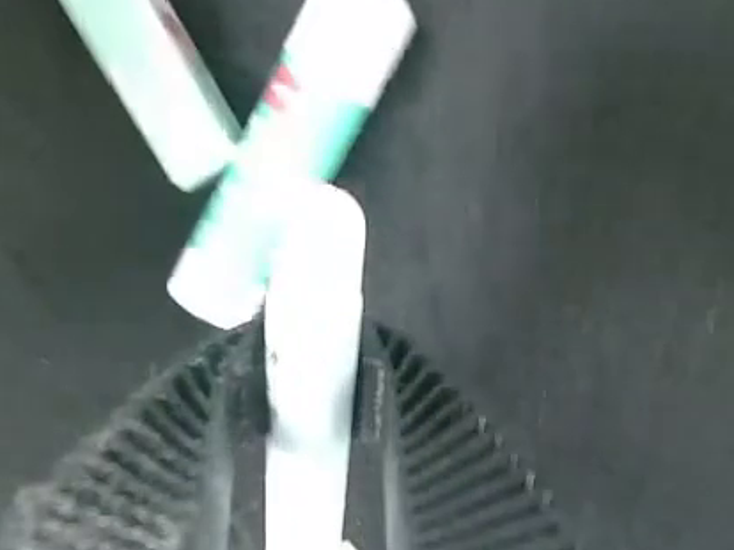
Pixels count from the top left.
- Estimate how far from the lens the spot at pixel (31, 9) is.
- approx. 191 mm
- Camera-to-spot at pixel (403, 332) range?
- approx. 194 mm
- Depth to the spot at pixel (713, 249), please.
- approx. 178 mm
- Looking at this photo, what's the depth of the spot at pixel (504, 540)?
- approx. 90 mm
